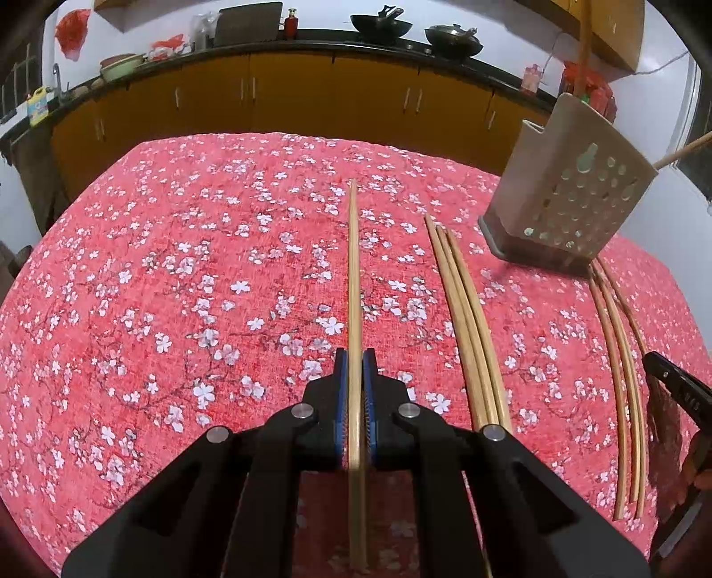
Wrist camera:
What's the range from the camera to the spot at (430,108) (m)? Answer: 1.042
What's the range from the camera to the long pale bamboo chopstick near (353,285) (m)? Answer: 0.155
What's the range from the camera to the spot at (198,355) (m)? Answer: 0.118
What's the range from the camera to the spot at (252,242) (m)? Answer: 0.172
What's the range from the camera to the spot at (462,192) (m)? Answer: 0.259
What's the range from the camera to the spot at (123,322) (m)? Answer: 0.118
